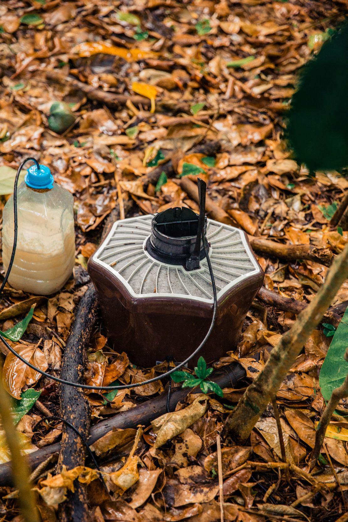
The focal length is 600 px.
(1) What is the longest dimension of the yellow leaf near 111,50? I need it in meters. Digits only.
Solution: 0.30
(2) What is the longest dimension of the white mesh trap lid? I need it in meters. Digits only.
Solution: 0.33
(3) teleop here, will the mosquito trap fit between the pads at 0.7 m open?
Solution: yes
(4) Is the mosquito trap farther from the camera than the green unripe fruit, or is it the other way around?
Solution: green unripe fruit
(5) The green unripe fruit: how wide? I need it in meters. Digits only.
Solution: 0.08
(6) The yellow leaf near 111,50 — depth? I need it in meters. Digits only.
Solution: 2.15
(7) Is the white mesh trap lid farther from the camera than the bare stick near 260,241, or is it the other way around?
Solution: bare stick
